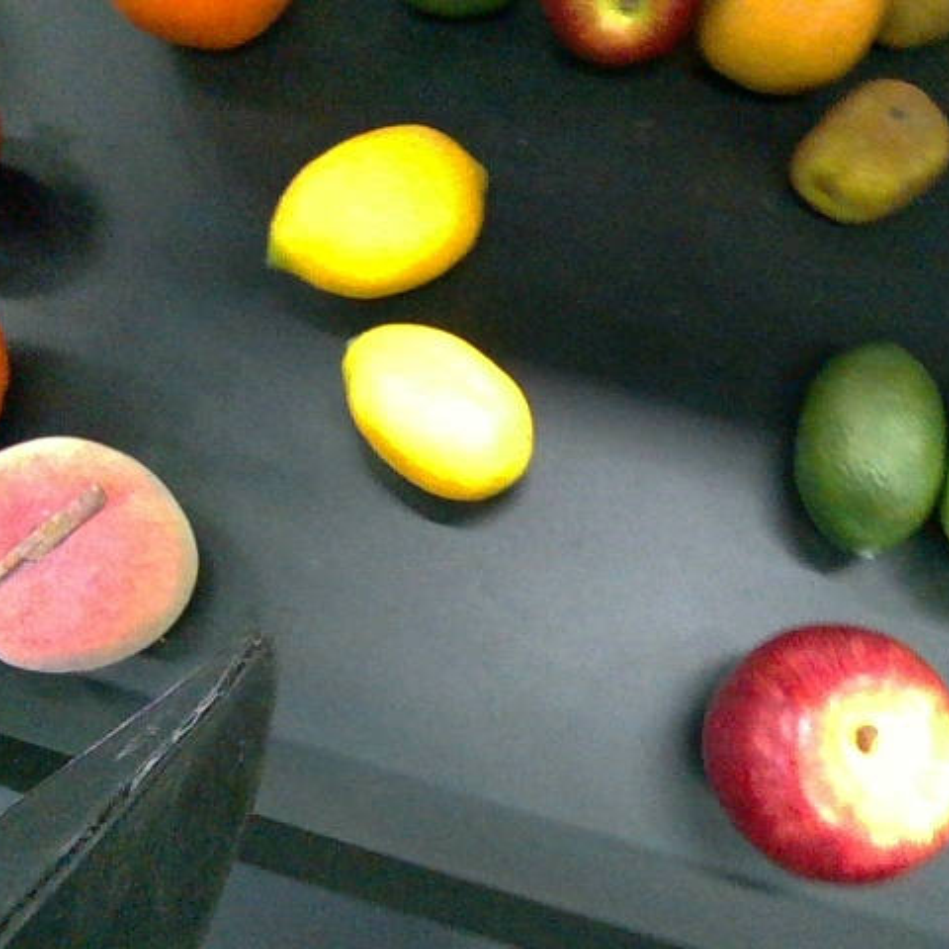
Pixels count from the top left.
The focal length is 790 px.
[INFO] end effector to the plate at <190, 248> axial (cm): No plate visible.
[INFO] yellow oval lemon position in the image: <380, 206>
